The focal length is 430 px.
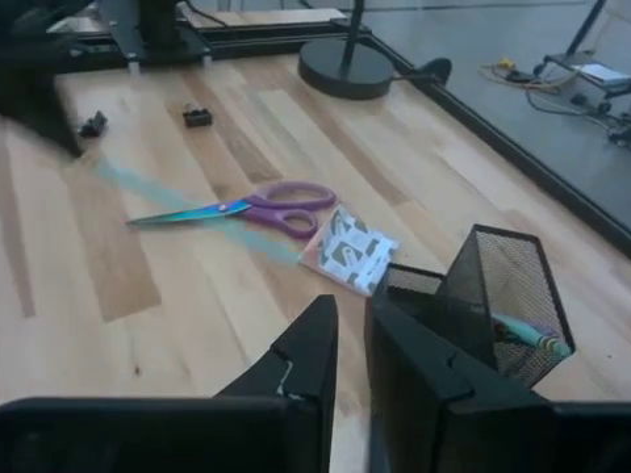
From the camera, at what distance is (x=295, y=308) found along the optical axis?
0.370 m

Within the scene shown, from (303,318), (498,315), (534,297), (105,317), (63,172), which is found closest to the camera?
(303,318)

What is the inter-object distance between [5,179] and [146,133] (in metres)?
0.153

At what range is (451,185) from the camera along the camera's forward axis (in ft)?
1.752

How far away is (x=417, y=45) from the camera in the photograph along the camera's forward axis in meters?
3.250

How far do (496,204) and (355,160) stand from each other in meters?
0.180

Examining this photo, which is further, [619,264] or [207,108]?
[207,108]

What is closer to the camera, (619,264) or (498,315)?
(498,315)

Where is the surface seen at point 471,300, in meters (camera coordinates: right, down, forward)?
(0.111, 0.046, 0.306)

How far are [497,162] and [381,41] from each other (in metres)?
0.334

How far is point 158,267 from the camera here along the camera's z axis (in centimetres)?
37.5

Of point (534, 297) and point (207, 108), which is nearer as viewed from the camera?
point (534, 297)

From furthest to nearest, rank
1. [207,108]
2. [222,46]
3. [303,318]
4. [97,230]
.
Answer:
[222,46] → [207,108] → [97,230] → [303,318]

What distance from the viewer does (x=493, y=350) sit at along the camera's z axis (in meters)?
0.275

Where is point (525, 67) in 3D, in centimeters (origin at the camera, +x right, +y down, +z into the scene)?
(157.1, -126.6, 320.0)

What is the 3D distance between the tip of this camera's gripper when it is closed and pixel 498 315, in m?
0.197

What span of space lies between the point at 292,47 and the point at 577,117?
2.839 m

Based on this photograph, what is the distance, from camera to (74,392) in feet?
0.955

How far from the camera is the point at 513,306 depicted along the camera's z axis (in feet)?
1.055

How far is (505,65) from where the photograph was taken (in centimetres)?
321.1

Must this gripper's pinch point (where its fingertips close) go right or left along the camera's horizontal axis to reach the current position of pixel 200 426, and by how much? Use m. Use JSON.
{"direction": "left", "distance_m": 0.019}

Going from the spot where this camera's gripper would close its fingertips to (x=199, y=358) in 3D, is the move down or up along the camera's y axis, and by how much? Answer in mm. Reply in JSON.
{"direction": "down", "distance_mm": 74}

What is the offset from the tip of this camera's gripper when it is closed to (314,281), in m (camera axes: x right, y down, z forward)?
(-0.010, 0.023, 0.285)

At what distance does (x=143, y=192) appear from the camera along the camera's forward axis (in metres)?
0.436

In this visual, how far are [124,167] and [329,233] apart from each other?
234mm

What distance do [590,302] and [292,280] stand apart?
1.006 feet

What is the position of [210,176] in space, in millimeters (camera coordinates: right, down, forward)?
(-115, -66, 470)
